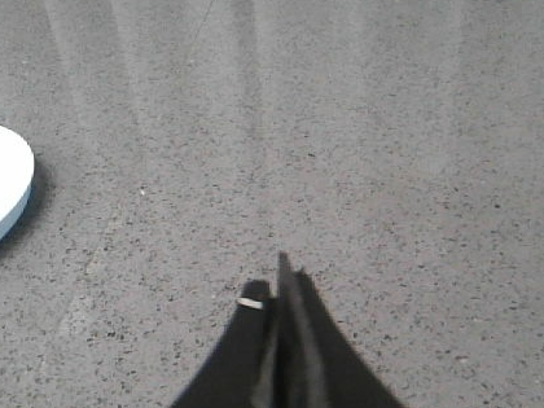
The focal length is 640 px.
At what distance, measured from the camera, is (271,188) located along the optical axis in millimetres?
417

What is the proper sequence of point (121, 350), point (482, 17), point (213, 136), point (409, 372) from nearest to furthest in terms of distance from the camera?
point (409, 372) < point (121, 350) < point (213, 136) < point (482, 17)

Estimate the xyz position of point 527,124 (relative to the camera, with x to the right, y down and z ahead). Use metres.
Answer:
(0.184, -0.057, 0.459)

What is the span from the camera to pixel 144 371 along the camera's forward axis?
0.308m

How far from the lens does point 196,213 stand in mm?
400

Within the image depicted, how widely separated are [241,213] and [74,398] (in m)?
0.146

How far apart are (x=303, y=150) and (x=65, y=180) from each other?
0.166 metres

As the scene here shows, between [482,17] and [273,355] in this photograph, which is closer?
[273,355]

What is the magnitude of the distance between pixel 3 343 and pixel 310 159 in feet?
0.722

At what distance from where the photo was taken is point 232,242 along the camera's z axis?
37.6 cm

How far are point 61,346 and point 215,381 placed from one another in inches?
10.41

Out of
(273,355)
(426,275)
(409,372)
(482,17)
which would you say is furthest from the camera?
(482,17)

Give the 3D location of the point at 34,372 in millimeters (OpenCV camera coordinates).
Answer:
(-113, 79, 312)

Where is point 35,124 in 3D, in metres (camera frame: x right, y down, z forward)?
(-0.188, -0.063, 0.504)

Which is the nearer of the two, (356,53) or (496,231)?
(496,231)

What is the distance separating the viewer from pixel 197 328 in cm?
32.7

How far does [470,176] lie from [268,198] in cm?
13.1

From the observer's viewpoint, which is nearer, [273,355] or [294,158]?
[273,355]

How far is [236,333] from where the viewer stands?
0.094 metres

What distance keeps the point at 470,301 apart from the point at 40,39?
50.9 centimetres

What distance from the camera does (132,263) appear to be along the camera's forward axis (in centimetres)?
36.7

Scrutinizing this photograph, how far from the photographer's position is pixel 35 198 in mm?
424

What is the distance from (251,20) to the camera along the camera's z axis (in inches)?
25.75
